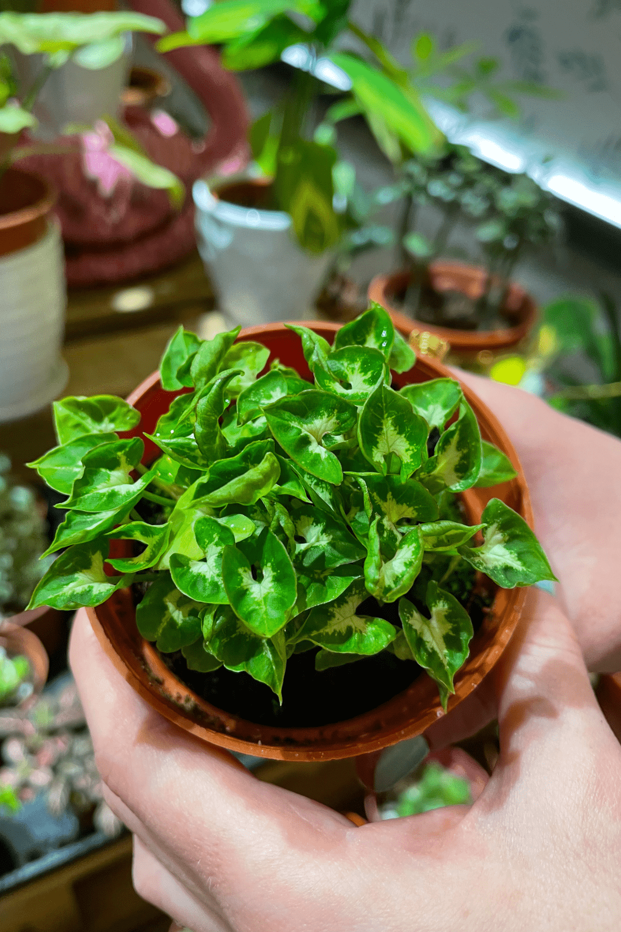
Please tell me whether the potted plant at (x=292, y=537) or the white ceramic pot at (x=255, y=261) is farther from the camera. white ceramic pot
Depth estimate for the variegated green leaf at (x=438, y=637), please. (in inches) 8.6
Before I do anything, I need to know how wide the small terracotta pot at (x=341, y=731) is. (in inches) 4.7
